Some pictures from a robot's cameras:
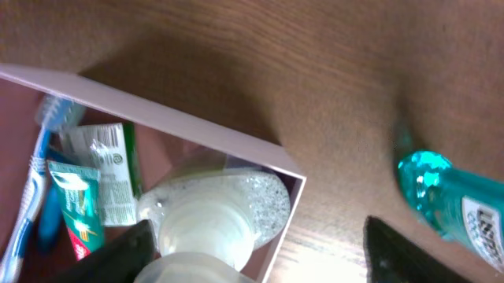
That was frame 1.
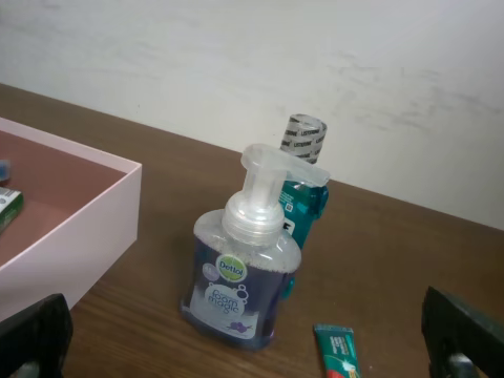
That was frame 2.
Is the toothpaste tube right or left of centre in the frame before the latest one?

left

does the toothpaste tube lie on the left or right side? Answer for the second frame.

right

